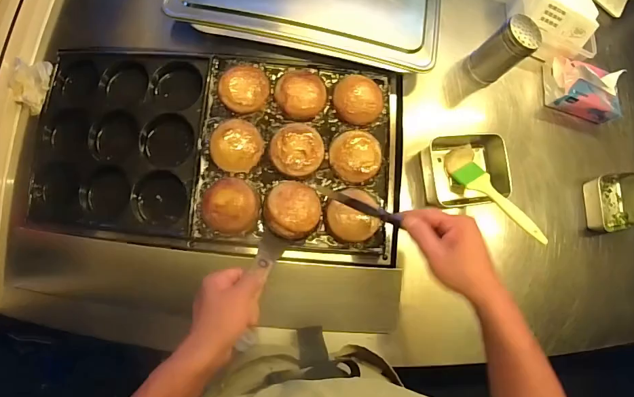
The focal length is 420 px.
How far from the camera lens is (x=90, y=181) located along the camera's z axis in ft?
1.853

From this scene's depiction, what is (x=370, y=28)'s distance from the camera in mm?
609

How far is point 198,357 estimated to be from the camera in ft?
1.321

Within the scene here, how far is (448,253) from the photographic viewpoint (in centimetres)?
43.3

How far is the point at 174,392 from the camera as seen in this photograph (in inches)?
15.23

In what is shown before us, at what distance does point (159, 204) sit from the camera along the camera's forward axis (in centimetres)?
58.5

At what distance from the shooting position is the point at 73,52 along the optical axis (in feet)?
1.915

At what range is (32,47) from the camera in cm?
57.2

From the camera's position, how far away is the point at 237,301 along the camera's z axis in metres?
0.447
